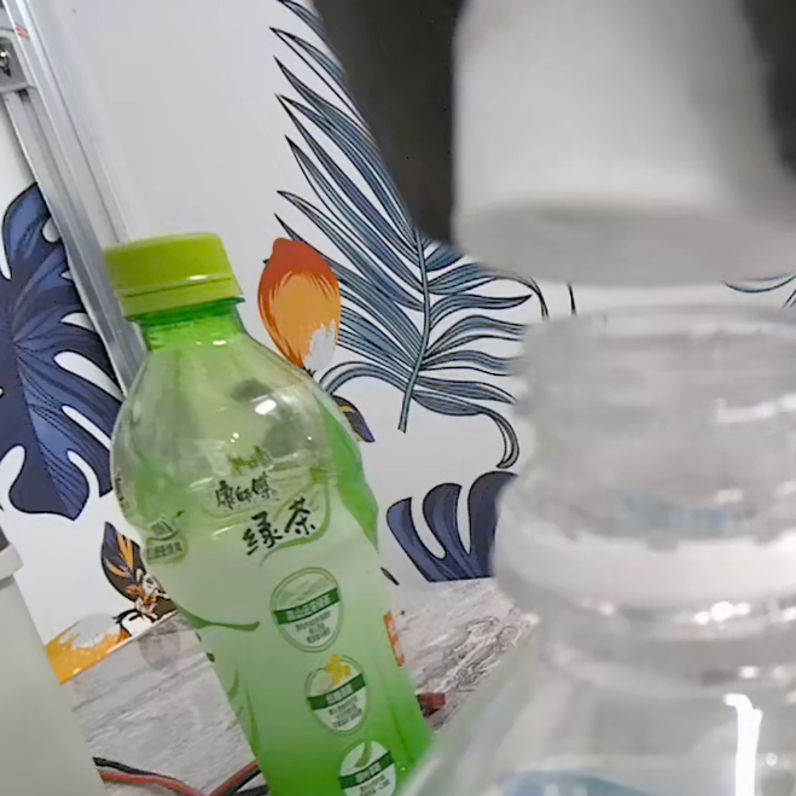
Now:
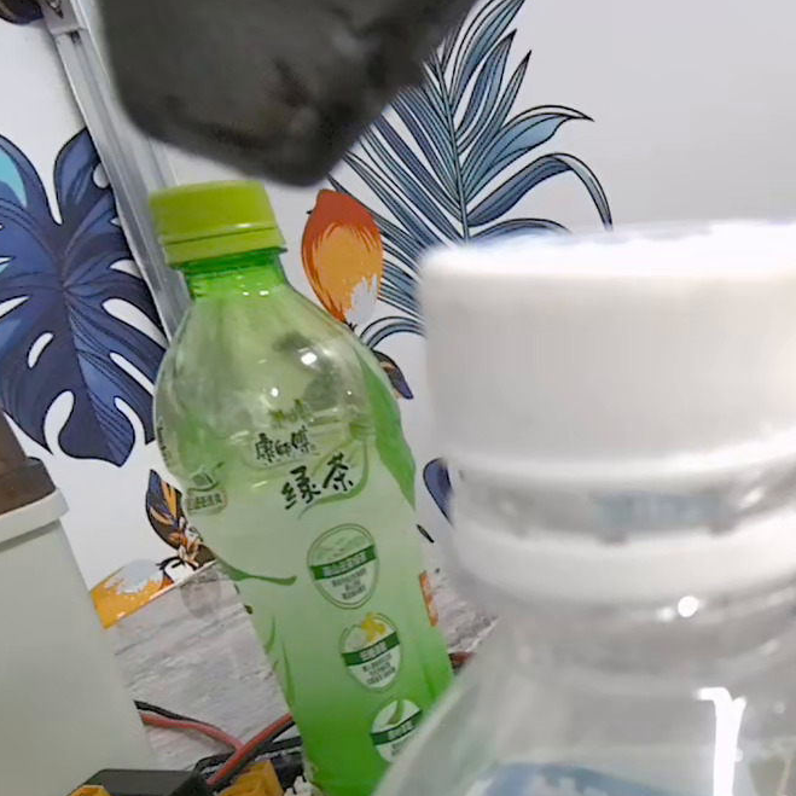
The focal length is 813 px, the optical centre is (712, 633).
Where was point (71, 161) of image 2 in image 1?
[20, 216]
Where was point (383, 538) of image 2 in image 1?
[347, 580]
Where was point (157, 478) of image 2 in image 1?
[113, 531]
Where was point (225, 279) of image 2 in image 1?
[181, 330]
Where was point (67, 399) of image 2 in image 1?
[17, 453]
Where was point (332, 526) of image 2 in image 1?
[295, 570]
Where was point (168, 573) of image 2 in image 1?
[125, 626]
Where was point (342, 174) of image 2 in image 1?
[298, 223]
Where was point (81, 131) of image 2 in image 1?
[30, 186]
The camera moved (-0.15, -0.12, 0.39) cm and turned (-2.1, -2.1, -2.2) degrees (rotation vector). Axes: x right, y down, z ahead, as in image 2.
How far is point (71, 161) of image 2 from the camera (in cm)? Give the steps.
Match in image 1: (20, 216)
Lens distortion: small, but non-square pixels can throw off triangulation
Estimated depth ≈ 59.3 cm
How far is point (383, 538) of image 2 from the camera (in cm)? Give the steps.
Match in image 1: (347, 580)
Lens distortion: small
Corrected for the turn = (347, 580) rotated by (2.1, 2.1, 2.2) degrees = (384, 538)
Parallax in x = 384 − 383 = 1 px, too small to triangulate
Estimated depth ≈ 25.1 cm
